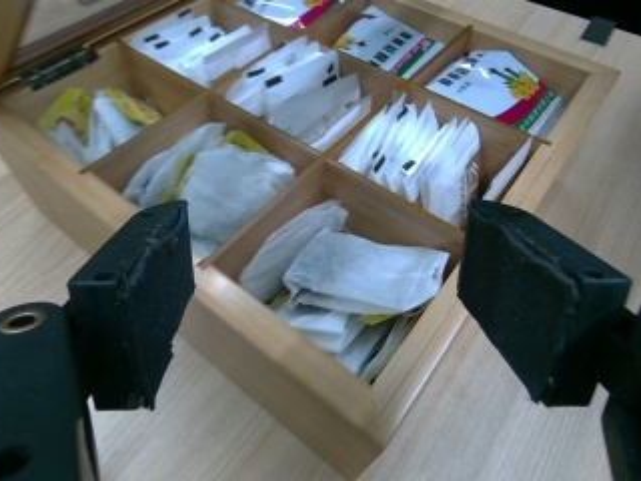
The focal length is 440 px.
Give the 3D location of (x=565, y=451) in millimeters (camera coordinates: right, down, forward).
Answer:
(106, 91, 192)

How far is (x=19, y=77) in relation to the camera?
0.200 m

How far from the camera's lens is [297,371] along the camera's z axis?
0.424ft

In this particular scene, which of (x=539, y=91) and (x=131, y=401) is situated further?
(x=539, y=91)

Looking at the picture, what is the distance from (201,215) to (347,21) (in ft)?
0.536

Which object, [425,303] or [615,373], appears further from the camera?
[425,303]

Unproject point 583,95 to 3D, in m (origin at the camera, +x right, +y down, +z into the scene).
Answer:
(0.128, -0.071, 0.217)

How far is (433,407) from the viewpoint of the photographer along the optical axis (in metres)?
0.199

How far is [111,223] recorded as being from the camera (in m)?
0.156

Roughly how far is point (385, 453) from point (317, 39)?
0.219m

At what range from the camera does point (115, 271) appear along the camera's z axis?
0.228 feet

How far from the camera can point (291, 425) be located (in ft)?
0.580

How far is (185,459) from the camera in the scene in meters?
0.179

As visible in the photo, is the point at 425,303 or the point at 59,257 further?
the point at 59,257

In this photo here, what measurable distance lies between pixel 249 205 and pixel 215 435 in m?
0.100

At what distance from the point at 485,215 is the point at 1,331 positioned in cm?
9.4

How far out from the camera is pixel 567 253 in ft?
0.259

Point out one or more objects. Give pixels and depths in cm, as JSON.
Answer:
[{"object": "divider", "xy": [275, 213], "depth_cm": 17.1}]
